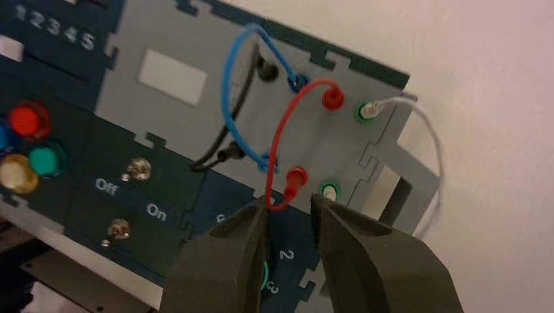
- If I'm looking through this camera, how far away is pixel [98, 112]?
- approximately 0.206 metres
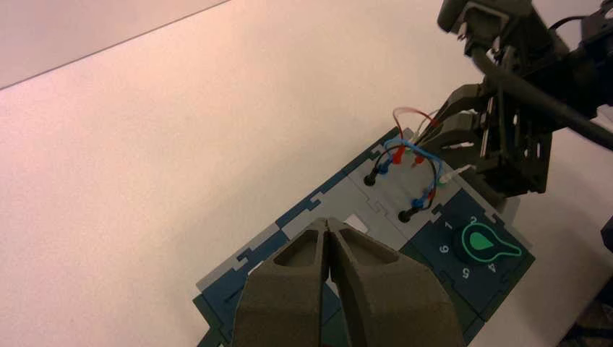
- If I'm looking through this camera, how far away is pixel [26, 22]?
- approximately 0.476 metres
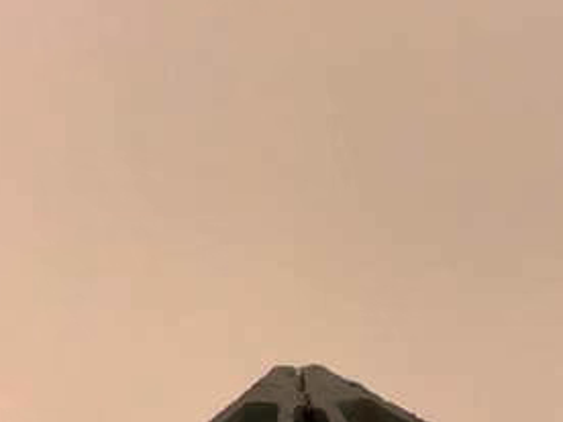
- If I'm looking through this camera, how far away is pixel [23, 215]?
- approximately 0.589 metres
